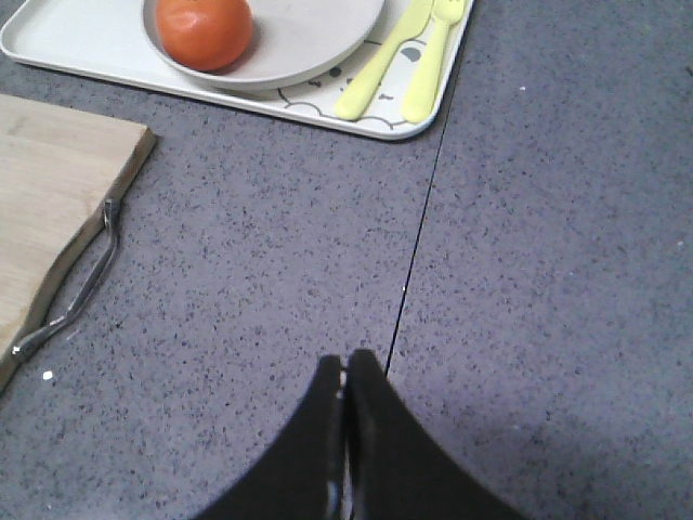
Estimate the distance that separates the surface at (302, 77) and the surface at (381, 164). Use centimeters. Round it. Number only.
9
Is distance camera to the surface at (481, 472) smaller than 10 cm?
nope
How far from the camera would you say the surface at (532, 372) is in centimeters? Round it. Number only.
30
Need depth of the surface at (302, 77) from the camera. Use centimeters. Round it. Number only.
40
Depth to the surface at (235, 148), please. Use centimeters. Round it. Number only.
39
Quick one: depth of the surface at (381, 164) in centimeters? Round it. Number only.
38
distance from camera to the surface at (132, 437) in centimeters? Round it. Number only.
30
